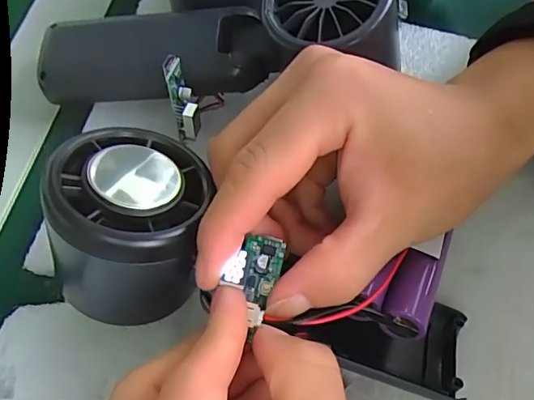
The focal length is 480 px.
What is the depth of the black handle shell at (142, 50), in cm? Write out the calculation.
Endpoints: (37, 65), (275, 47)
True span ≈ 11.2 cm
Span in the image = √((275 − 37)² + (65 − 47)²) = 239 px
Distance from the camera = focal length × true span ÷ span in the image = 480 × 11.2 ÷ 239 = 22.5 cm
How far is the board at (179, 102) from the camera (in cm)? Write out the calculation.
Endpoints: (172, 54), (194, 140)
True span ≈ 3.7 cm
Span in the image = √((194 − 172)² + (140 − 54)²) = 89 px
Distance from the camera = focal length × true span ÷ span in the image = 480 × 3.7 ÷ 89 = 20.0 cm
